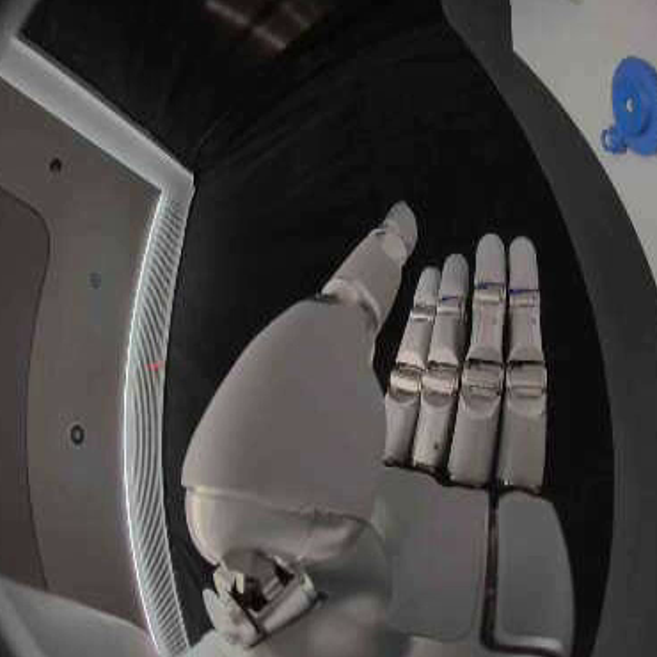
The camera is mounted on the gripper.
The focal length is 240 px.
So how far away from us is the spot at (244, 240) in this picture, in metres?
1.078 m
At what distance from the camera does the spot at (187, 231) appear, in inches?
58.3 in
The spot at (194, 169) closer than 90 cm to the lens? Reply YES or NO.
NO
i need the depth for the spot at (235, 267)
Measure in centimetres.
108.0 cm
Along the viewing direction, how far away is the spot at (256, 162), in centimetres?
115.1 cm
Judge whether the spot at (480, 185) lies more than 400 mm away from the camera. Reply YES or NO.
YES
